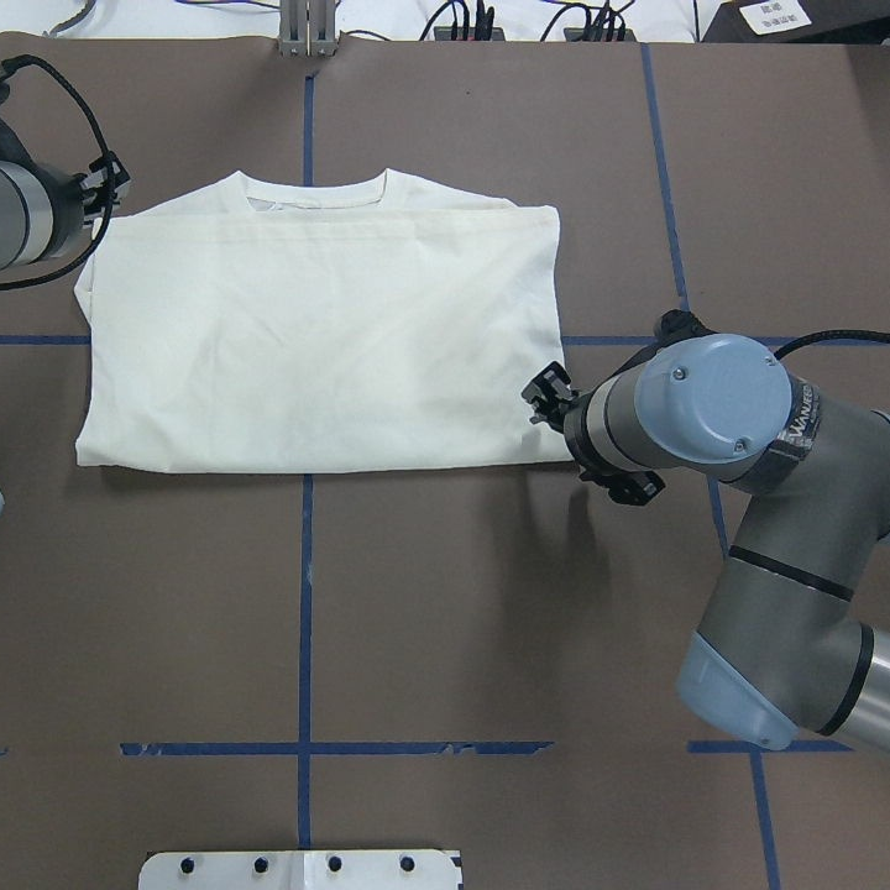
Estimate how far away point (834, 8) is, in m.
1.135
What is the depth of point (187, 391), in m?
0.850
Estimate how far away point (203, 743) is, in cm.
76.0
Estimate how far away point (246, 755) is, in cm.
75.9
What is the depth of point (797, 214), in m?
0.965
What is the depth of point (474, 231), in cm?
93.8
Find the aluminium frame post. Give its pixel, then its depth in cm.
(307, 27), 99.3 cm
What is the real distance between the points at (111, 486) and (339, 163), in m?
0.446
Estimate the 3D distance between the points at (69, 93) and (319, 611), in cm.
68.2
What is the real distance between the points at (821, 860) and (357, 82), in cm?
91.9
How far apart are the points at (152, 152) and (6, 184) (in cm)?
44.9
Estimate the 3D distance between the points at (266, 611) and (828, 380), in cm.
62.2
